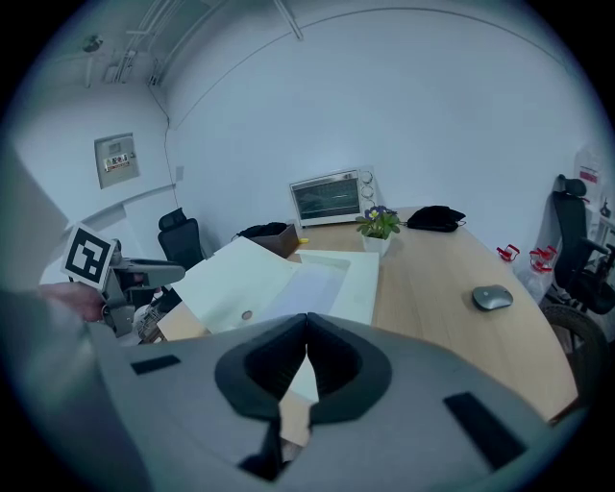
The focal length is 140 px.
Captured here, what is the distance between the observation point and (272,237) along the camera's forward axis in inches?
20.47

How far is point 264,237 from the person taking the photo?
0.534 m

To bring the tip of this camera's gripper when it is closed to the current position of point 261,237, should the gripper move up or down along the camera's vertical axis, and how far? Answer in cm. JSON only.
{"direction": "up", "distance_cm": 7.5}

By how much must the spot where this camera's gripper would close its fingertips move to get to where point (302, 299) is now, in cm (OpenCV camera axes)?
(-0.3, 7.8, 22.0)

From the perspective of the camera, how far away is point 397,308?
24.2 centimetres

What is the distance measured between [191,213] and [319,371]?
2.218 m

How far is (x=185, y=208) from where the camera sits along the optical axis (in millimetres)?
1610

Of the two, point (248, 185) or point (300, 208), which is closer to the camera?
point (300, 208)

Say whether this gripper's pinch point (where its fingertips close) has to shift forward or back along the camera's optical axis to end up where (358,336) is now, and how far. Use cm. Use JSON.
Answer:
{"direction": "back", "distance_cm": 3.7}

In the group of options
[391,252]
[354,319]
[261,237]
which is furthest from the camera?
[261,237]

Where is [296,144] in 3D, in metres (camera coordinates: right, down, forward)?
(-0.065, -0.636, 0.824)

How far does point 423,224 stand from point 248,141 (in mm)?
1217

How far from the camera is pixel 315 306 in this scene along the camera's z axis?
30.0cm

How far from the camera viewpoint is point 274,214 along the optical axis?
3.759 ft

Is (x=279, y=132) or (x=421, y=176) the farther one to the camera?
(x=279, y=132)

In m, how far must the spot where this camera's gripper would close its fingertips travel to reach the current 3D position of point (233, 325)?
0.287

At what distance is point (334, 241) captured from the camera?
22.72 inches

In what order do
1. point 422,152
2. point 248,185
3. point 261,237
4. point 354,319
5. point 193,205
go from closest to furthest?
point 354,319, point 261,237, point 422,152, point 248,185, point 193,205

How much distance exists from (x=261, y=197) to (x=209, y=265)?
0.815 metres

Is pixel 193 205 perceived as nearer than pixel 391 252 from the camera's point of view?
No

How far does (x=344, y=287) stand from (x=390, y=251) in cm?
26.7

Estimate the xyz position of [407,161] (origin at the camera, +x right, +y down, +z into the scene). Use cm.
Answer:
(57.0, -45.9, 65.3)

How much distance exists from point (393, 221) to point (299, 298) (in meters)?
0.309

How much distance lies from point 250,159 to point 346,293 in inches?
45.57

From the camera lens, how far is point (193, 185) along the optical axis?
4.461ft

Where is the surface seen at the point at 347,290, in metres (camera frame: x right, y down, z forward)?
(0.073, 0.085, 0.247)

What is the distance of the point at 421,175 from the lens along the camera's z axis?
65.6cm
